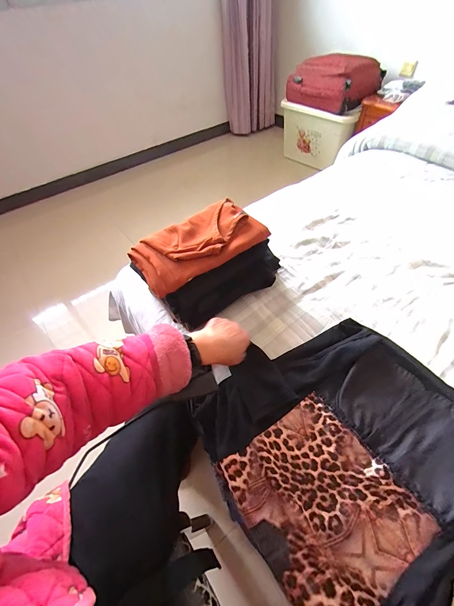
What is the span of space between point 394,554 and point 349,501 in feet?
0.225

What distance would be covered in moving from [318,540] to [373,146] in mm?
1352

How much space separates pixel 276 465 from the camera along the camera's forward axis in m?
0.427

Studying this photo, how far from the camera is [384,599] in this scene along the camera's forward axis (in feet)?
1.098

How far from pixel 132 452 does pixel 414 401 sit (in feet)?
1.609

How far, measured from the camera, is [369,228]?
793 mm

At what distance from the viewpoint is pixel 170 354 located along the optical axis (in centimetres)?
37.2

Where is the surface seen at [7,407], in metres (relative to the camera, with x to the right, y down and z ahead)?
(-0.192, 0.091, 0.243)

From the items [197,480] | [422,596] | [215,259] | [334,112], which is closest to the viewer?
[422,596]

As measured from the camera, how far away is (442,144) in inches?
39.28

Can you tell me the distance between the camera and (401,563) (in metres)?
0.348

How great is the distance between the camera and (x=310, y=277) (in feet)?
2.192

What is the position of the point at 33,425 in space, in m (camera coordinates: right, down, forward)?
(-0.171, 0.108, 0.247)

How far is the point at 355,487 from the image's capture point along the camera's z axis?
40.4cm

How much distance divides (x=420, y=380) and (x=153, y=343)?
0.460 m

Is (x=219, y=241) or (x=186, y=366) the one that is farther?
(x=219, y=241)

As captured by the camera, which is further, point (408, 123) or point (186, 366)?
point (408, 123)

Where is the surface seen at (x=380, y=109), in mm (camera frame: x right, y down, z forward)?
(990, -1247, 1790)

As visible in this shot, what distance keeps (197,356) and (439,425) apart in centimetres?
39.3

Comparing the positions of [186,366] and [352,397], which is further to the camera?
[352,397]

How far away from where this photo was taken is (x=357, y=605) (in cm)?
33.9

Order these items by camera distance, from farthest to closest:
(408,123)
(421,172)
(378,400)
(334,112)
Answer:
(334,112), (408,123), (421,172), (378,400)

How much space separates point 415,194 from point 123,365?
1.045m
